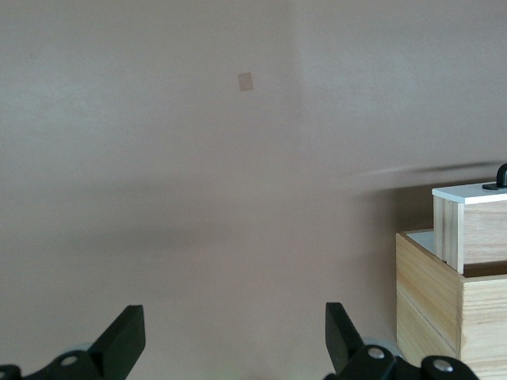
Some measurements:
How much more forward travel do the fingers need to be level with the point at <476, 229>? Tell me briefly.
0.288 metres from the fingertips.

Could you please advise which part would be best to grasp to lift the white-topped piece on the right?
The black handle on top

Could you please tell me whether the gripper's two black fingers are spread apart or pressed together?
Spread apart

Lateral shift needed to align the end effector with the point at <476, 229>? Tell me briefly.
It comes to 0.337 metres right.

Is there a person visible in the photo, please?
No

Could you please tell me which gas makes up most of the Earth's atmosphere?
Nitrogen

